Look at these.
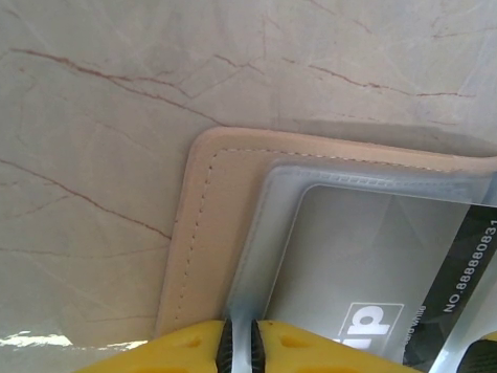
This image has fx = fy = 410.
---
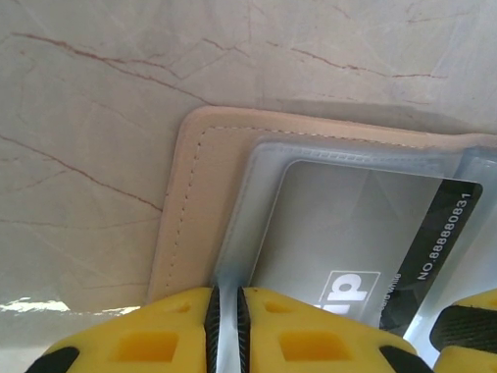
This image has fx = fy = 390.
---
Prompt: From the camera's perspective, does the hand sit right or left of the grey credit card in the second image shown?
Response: left

